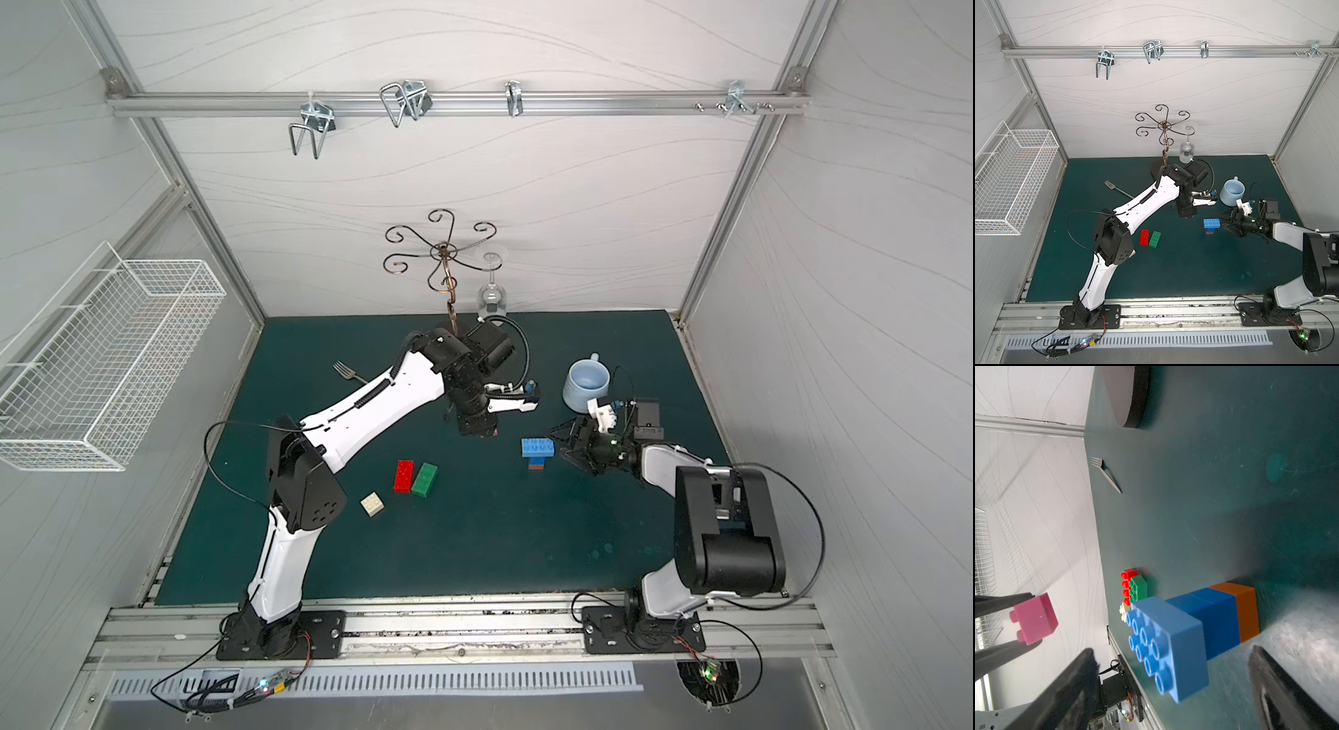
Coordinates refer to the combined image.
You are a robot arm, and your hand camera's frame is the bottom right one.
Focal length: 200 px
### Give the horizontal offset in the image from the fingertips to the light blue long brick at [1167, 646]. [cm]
0.1 cm right.

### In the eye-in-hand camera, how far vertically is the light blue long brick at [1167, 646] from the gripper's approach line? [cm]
0.7 cm up.

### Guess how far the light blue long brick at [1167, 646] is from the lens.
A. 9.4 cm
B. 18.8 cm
A

